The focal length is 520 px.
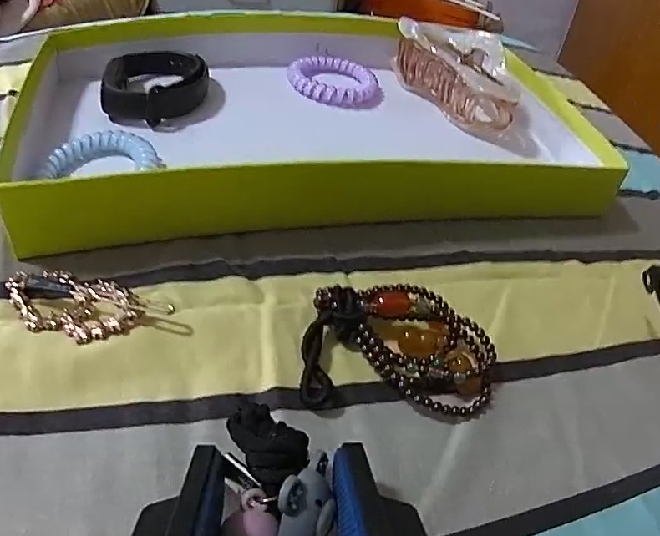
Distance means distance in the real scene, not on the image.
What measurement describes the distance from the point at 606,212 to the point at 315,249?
171 mm

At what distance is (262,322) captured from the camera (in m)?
0.16

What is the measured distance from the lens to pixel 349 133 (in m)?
0.25

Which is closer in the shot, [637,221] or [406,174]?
[406,174]

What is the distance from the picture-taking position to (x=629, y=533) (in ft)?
0.43

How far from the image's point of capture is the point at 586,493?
13.9cm

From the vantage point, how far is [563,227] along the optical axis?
0.23 m

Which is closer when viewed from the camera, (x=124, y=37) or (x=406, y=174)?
(x=406, y=174)

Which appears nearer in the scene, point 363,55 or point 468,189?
point 468,189

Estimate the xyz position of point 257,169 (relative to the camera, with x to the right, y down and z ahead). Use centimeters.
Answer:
(-2.3, -3.2, 16.6)

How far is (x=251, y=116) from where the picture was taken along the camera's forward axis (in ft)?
0.80

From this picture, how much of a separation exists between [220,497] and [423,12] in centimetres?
124.1

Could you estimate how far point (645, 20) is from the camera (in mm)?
807

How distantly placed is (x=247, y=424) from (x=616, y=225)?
223mm

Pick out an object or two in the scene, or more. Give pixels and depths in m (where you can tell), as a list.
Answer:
- bead bracelet (404, 350)
- black band (154, 87)
- green box (308, 204): 0.185 m

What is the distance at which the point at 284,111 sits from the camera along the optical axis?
0.25 metres

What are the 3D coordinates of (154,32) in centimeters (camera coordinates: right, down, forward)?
(-9.4, -13.5, 25.5)

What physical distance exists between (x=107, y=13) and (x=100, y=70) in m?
0.73
